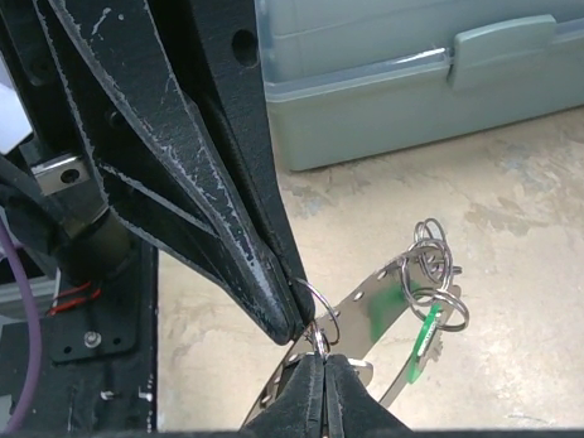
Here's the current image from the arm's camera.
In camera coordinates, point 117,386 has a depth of 43.2 centimeters.
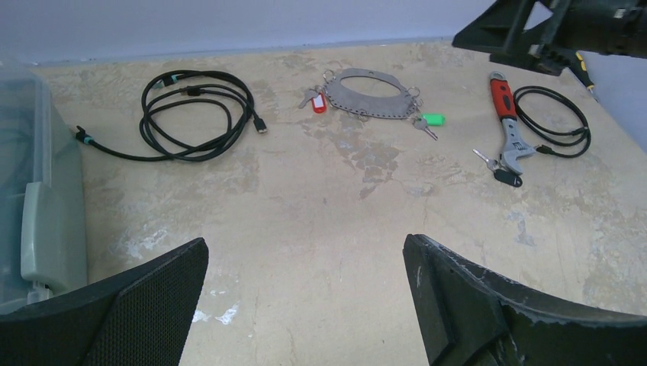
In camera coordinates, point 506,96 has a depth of 62.0 centimeters.
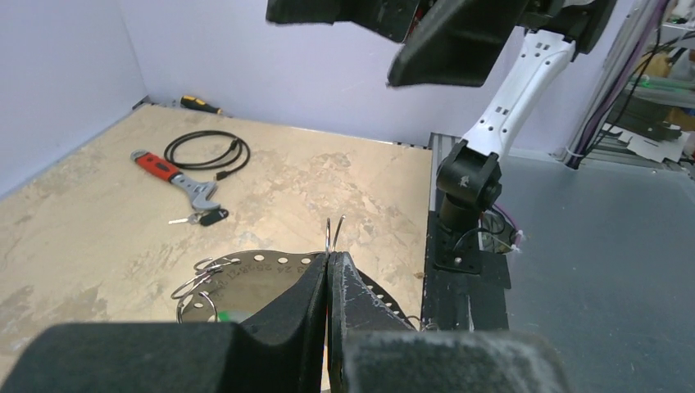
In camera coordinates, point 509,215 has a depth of 62.0 centimeters.
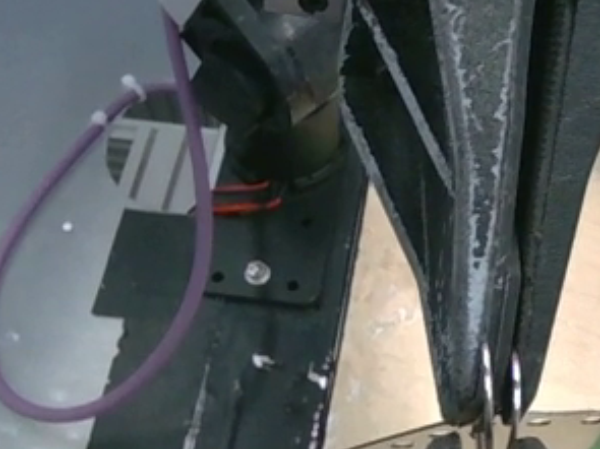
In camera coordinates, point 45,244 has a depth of 51.5 centimeters.
